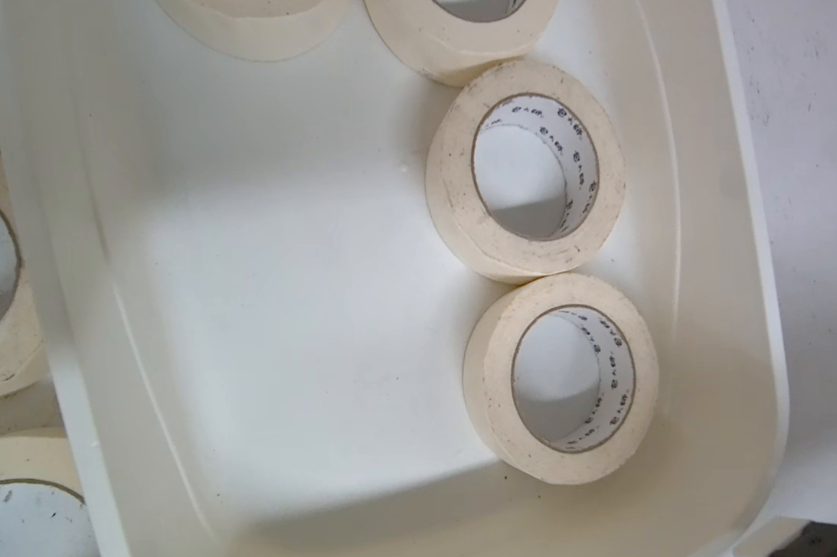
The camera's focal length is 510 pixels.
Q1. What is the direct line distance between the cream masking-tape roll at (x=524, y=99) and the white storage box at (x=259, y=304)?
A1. 7.4 inches

